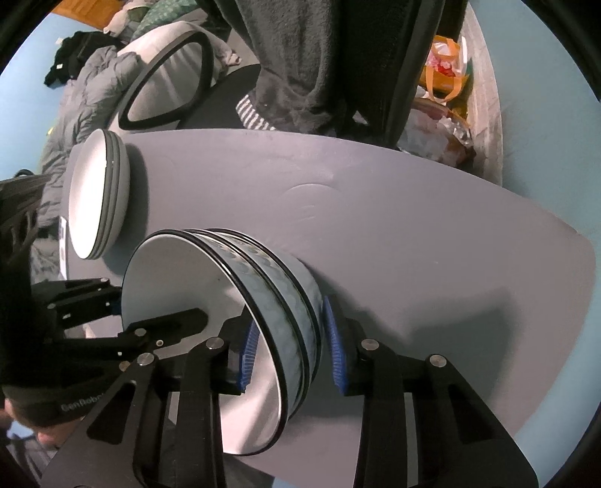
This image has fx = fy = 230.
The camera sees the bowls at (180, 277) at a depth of 133 mm.
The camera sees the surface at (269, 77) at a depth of 360 mm.
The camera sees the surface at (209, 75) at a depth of 414 mm.
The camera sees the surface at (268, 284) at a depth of 92 mm.
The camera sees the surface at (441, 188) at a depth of 132 mm.
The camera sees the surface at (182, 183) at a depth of 203 mm.
